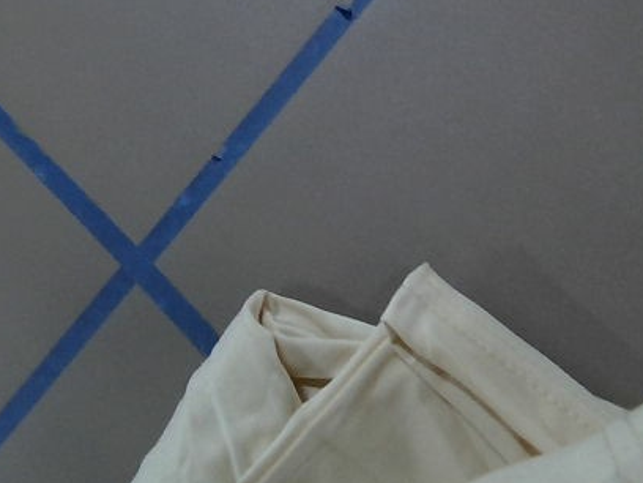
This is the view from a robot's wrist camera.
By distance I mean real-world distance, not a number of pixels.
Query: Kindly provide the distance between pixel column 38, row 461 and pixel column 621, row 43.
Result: Roughly 10.5 inches.
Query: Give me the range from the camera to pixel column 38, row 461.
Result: I'd say 11.6 inches.
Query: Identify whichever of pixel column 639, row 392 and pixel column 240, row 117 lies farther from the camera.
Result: Pixel column 240, row 117 lies farther out.
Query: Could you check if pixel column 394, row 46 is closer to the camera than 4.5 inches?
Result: nope
